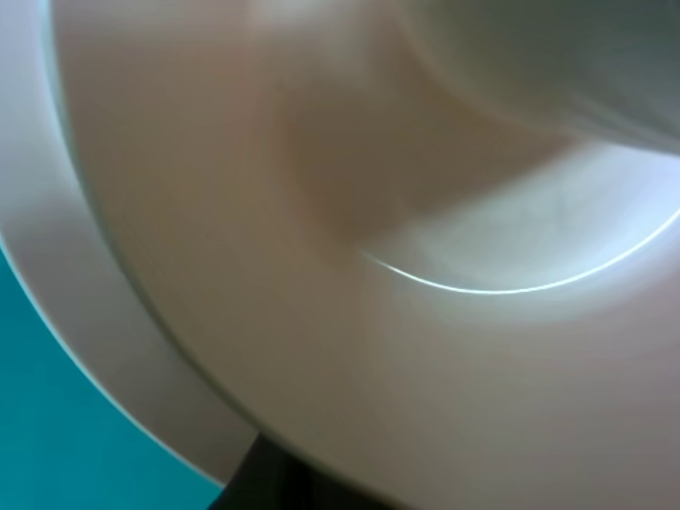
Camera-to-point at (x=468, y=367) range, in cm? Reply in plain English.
The range from the camera to the point at (x=468, y=367) is 10.6 cm.
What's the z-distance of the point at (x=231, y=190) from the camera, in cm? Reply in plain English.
The point at (x=231, y=190) is at a depth of 10.0 cm.
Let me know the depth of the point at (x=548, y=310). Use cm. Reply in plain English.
Relative to the camera, the point at (x=548, y=310) sits at a depth of 11.2 cm.
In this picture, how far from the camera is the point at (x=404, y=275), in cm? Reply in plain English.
Along the camera's viewing axis, the point at (x=404, y=275) is 11.3 cm out.
